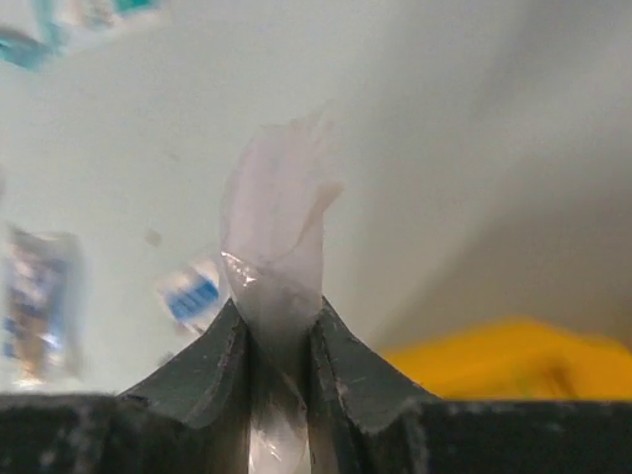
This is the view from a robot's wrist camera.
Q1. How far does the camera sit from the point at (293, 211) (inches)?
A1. The camera is 5.4 in from the point at (293, 211).

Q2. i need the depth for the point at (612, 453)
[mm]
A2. The point at (612, 453) sits about 33 mm away.

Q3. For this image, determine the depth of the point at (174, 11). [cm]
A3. It's roughly 40.2 cm from the lens.

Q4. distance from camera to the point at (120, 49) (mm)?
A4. Close to 403 mm.

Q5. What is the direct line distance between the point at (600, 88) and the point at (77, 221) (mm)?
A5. Approximately 401 mm.

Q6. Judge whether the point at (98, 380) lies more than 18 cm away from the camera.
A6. yes

